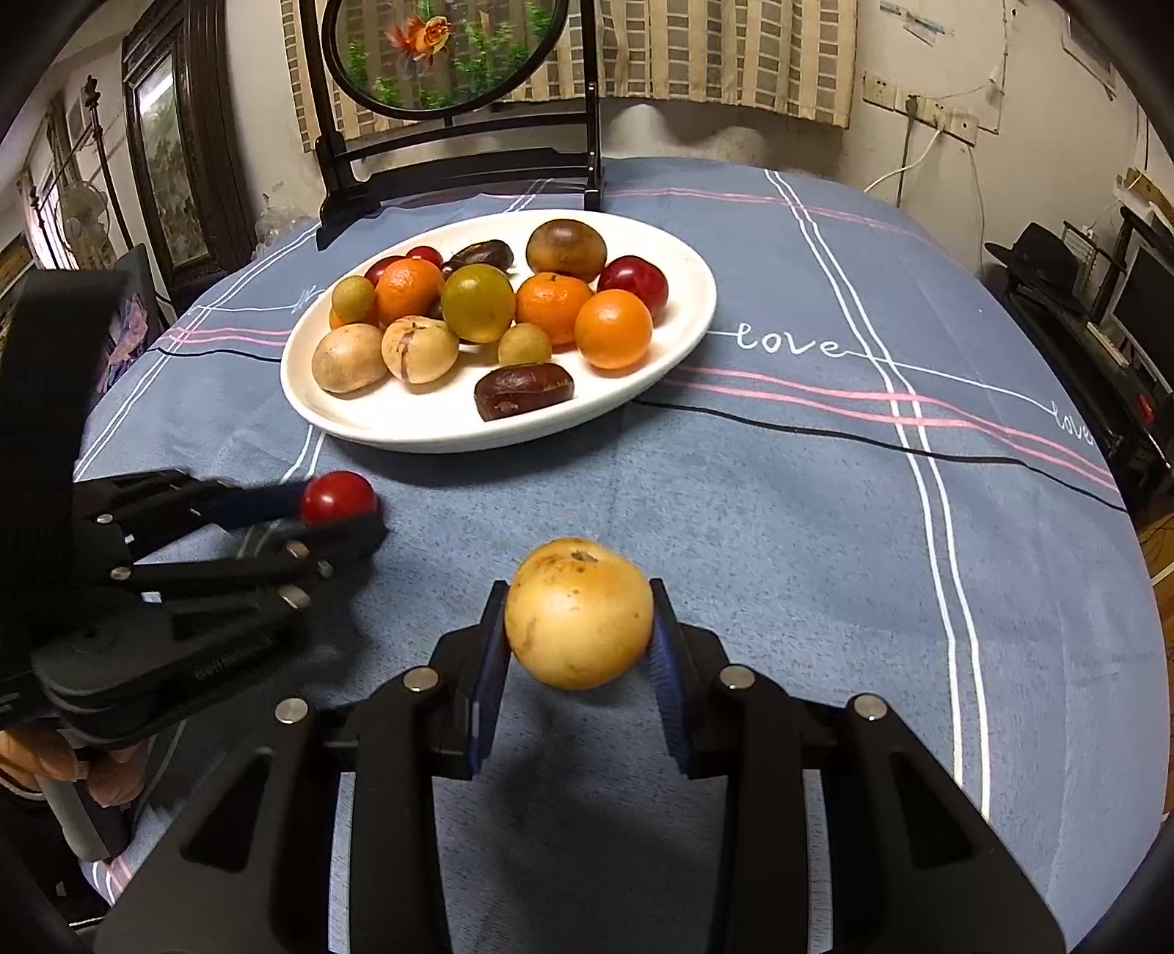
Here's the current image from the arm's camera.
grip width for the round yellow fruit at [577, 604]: 3.4cm
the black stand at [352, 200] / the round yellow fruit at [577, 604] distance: 62.4cm
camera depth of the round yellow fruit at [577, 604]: 9.3cm
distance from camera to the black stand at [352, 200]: 46.3cm
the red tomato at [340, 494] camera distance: 15.9cm
